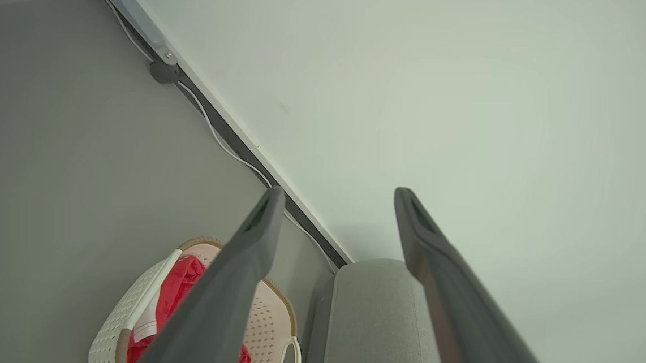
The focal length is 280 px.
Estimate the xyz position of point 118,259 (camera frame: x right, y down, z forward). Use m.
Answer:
(-0.314, 0.121, 0.419)

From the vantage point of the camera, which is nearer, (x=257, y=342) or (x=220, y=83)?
(x=257, y=342)

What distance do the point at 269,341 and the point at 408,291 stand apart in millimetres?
324

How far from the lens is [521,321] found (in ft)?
3.201

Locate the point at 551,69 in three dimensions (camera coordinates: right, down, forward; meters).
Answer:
(0.429, -0.210, 0.491)

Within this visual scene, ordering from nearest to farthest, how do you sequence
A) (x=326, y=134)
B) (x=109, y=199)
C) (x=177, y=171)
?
1. (x=109, y=199)
2. (x=177, y=171)
3. (x=326, y=134)

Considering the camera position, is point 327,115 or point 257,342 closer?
point 257,342

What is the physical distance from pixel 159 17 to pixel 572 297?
4.475ft

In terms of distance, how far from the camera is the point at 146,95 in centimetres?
55.8

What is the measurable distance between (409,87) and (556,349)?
4.149 ft

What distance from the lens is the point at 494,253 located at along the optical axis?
2.621 feet

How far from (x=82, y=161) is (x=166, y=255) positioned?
20.0cm

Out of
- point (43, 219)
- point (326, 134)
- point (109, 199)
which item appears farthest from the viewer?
point (326, 134)

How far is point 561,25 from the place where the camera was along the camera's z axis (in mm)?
445

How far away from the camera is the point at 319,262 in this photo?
87.5 centimetres

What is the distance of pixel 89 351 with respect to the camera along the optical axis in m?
0.333

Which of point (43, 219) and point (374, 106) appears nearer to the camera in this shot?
point (43, 219)

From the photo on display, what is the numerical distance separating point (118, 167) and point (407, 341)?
624mm

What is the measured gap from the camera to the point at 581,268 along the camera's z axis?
74.2 centimetres

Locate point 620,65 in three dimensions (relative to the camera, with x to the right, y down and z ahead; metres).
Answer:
(0.543, -0.213, 0.458)

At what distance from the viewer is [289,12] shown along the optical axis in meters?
0.519

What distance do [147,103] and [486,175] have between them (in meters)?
0.773

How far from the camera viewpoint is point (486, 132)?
1.938 ft
